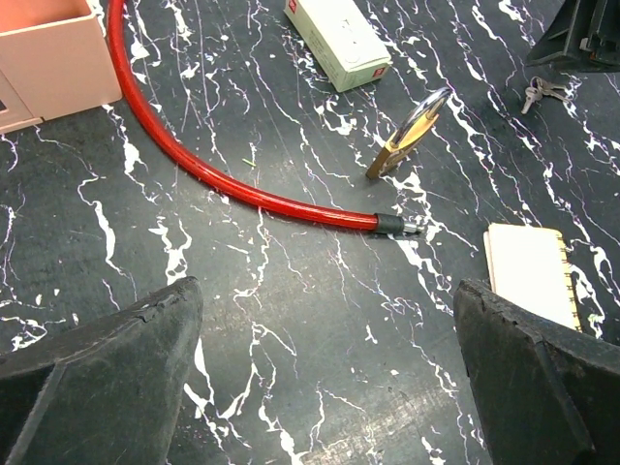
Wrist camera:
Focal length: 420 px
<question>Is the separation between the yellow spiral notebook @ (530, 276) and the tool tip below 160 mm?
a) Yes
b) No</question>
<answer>b</answer>
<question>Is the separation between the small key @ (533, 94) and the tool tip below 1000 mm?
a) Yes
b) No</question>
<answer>a</answer>
